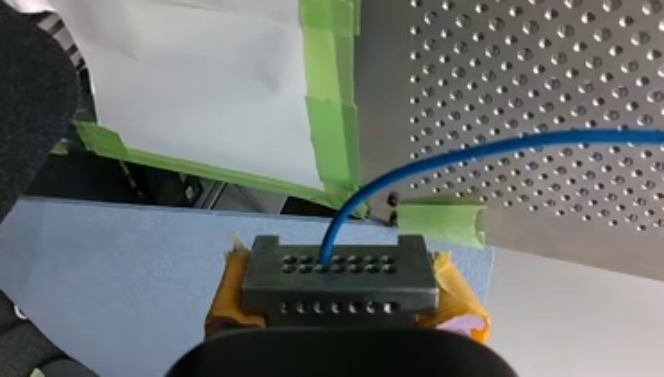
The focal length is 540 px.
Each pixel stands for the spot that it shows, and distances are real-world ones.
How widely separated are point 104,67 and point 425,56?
0.34 metres

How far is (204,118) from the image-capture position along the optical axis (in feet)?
1.68

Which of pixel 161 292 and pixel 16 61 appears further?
pixel 161 292

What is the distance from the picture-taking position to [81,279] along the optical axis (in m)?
0.69

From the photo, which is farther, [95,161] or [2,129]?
[95,161]

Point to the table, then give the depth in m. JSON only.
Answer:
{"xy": [573, 47], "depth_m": 0.327}

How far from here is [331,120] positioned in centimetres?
44.6

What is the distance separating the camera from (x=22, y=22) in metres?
0.51

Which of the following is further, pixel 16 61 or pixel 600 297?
pixel 600 297

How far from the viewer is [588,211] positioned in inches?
16.90

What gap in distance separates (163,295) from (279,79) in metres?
0.38

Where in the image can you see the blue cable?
(500, 147)

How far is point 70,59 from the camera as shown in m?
0.53

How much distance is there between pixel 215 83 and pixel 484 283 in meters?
0.34

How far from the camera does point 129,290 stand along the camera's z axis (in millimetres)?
683

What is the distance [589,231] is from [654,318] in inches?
16.20

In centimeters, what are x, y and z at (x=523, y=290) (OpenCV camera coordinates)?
(29.0, 15.4, 81.5)

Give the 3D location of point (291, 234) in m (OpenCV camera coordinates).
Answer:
(-0.042, 0.049, 0.561)

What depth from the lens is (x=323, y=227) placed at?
0.55m
